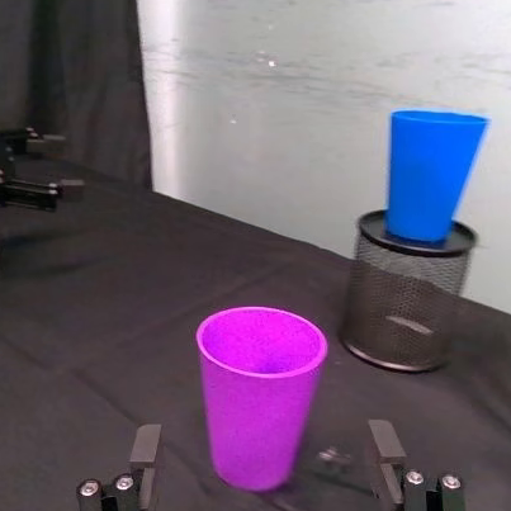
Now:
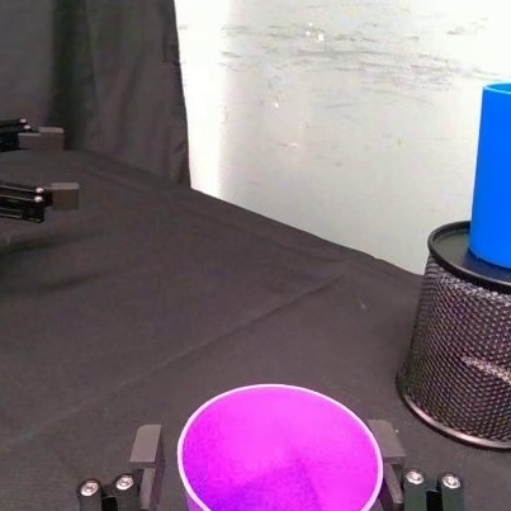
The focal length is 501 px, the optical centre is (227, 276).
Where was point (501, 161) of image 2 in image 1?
[404, 164]
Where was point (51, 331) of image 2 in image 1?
[60, 303]
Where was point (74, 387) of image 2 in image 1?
[88, 341]
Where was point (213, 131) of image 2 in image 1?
[174, 144]
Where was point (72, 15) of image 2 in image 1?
[47, 36]
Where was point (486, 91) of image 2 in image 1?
[393, 117]
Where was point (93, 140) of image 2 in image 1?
[63, 150]
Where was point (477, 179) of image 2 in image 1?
[390, 177]
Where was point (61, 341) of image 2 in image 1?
[70, 310]
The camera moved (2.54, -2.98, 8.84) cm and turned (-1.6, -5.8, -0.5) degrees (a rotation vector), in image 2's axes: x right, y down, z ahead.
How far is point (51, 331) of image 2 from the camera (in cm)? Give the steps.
Same point in image 1: (60, 303)
Lens distortion: small
Without the rotation = (60, 303) rotated by (1.6, 5.8, 0.5) degrees = (115, 287)
Parallax in x = 115 - 51 = 64 px
Pixels from centre = 115 - 227 = -112 px
Depth = (focal length · move right - pixels from centre · move ahead) / parallax = (501 · 2.54 - (-112) · 8.84) / 64 = (1272.54 - (-990.08)) / 64 = 2262.62 / 64 = 35.4 cm
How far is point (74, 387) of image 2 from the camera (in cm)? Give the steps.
Same point in image 1: (88, 341)
Lens distortion: small
Without the rotation = (88, 341) rotated by (1.6, 5.8, 0.5) degrees = (141, 325)
Parallax in x = 141 - 74 = 67 px
Pixels from centre = 141 - 227 = -86 px
Depth = (focal length · move right - pixels from centre · move ahead) / parallax = (501 · 2.54 - (-86) · 8.84) / 67 = (1272.54 - (-760.24)) / 67 = 2032.78 / 67 = 30.3 cm
